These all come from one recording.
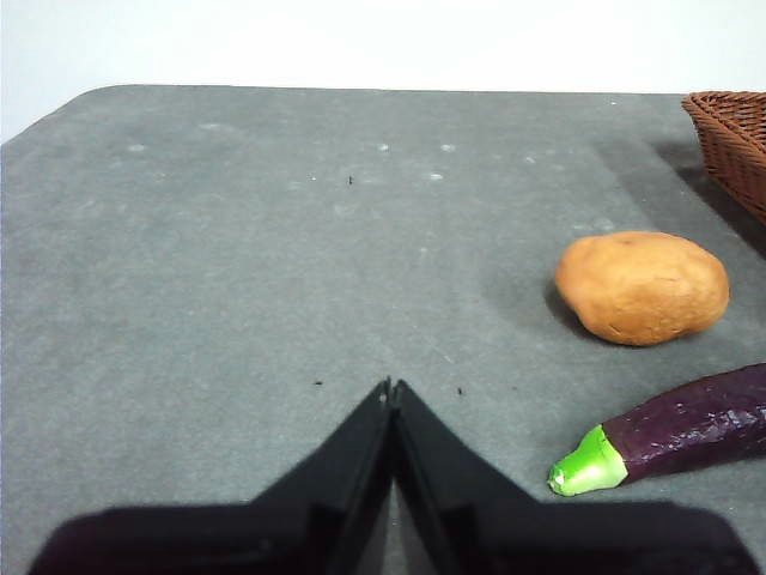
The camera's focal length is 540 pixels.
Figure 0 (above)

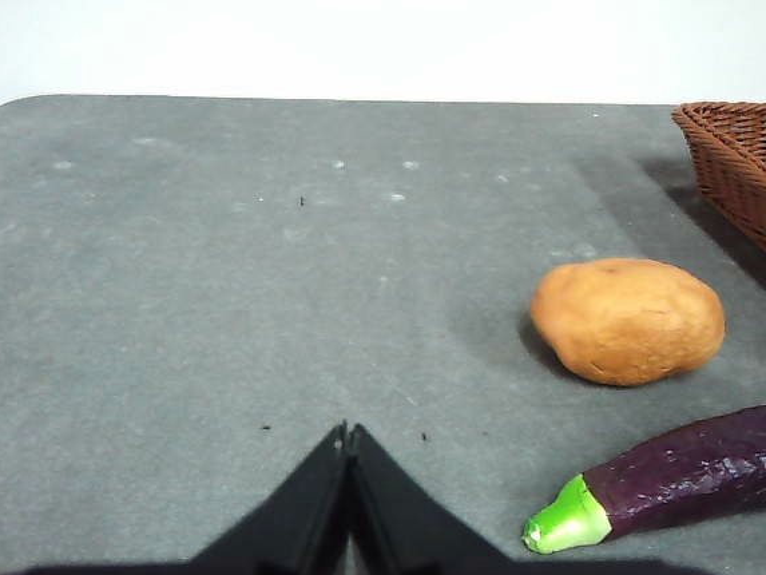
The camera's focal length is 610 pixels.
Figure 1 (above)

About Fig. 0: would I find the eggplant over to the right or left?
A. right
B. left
A
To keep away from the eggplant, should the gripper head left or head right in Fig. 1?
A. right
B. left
B
